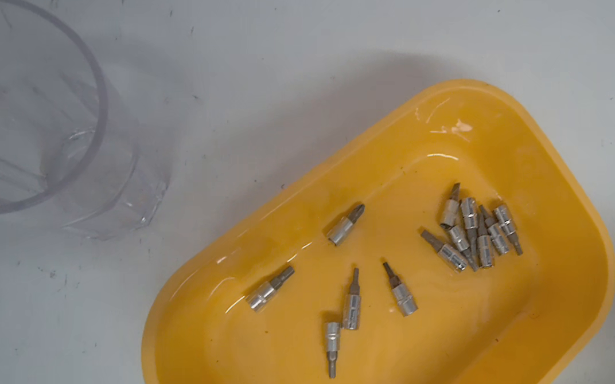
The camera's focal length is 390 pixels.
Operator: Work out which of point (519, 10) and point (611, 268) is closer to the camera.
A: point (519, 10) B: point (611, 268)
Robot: B
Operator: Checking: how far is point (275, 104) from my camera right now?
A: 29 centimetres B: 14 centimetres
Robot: A
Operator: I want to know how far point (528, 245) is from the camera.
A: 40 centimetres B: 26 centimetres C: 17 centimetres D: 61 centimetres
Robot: B
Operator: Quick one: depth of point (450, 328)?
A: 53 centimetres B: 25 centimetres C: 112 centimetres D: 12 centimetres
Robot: B
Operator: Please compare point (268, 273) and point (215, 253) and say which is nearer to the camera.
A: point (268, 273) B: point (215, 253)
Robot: B
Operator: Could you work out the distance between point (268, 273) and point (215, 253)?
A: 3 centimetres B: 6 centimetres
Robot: B
